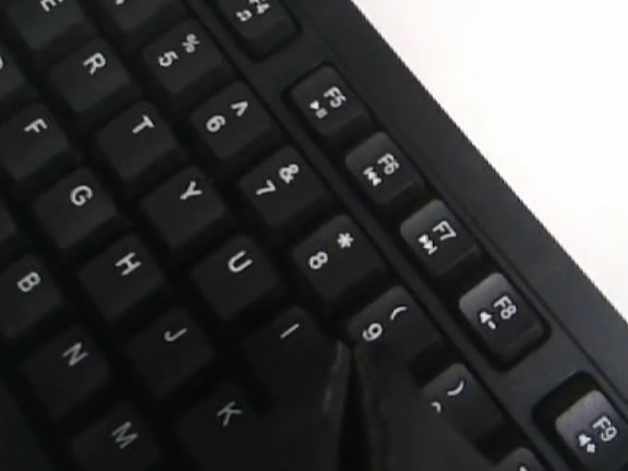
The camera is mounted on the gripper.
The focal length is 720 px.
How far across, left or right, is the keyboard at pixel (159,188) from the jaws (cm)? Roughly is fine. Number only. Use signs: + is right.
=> -4
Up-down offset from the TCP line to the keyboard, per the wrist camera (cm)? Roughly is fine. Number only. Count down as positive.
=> -3
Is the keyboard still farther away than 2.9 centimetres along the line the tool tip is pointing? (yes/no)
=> Yes.
